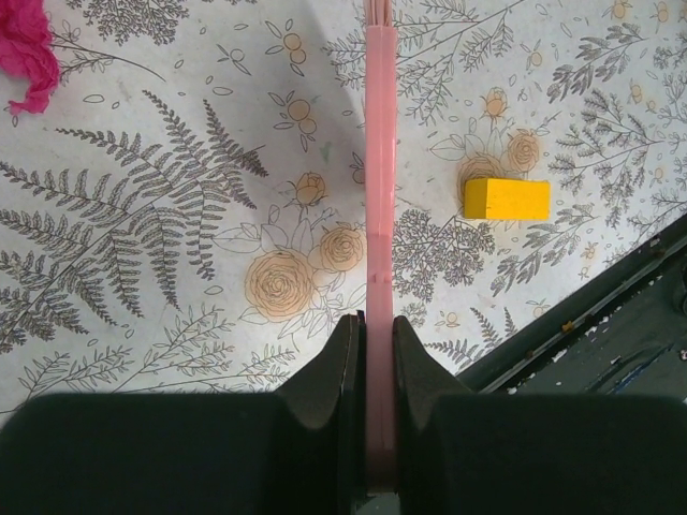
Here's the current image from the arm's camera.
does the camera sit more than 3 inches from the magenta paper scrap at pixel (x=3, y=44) Yep
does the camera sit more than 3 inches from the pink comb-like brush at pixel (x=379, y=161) Yep
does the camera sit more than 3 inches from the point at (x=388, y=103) Yep
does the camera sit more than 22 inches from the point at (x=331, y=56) Nope
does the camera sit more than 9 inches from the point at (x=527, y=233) Yep
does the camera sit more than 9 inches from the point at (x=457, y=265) Yep
